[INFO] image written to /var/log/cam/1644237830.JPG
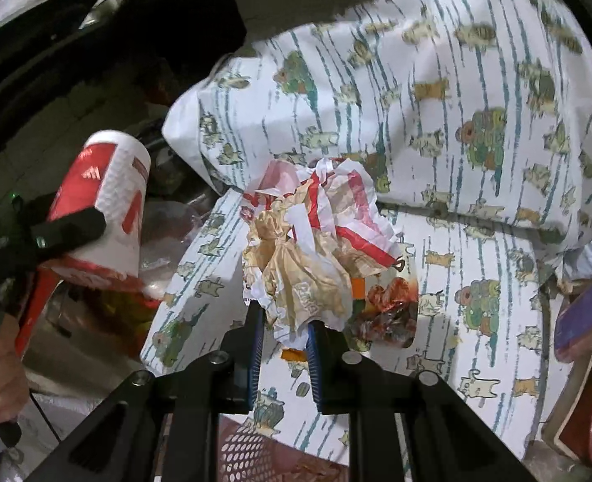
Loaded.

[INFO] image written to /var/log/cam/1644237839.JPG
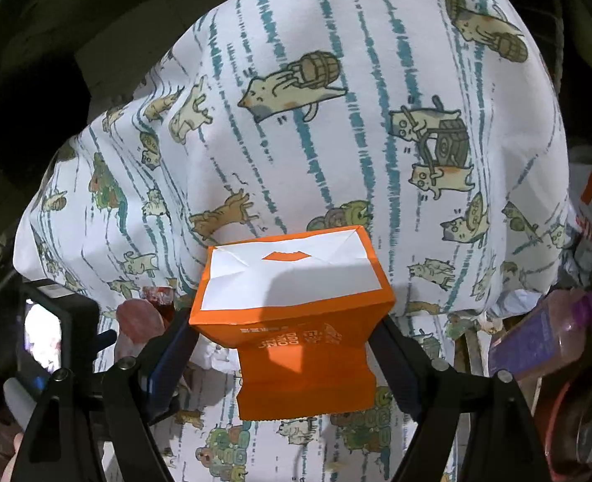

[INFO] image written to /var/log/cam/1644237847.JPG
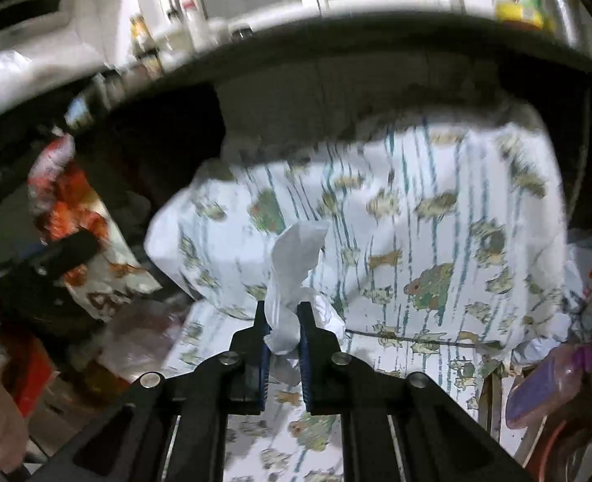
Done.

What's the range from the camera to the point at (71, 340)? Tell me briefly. That's 41.1 centimetres.
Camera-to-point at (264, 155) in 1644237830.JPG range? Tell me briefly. It's about 37.4 centimetres away.
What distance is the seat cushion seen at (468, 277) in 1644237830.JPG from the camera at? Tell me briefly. The depth is 27.0 centimetres.
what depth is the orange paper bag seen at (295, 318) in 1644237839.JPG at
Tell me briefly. 9.8 centimetres from the camera.
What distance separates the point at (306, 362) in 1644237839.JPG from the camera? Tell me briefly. Maybe 12.7 centimetres.
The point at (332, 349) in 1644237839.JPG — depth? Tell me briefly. 12.5 centimetres or so.
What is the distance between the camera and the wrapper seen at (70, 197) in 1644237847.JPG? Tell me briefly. 9.7 centimetres, roughly.
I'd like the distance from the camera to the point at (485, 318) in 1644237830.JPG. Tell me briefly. Roughly 23.0 centimetres from the viewpoint.
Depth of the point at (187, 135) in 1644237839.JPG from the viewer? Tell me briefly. Approximately 12.1 centimetres.
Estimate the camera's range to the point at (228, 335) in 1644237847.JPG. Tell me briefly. Its depth is about 46.5 centimetres.
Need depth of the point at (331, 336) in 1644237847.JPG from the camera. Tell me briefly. I'd estimate 9.6 centimetres.
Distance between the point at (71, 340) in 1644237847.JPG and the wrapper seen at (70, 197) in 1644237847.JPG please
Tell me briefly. My estimate is 59.6 centimetres.
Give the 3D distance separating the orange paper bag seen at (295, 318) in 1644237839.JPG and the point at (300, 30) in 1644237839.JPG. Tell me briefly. That's roughly 12.9 centimetres.
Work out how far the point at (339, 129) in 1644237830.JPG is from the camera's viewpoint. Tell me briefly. The camera is 32.4 centimetres from the point at (339, 129) in 1644237830.JPG.
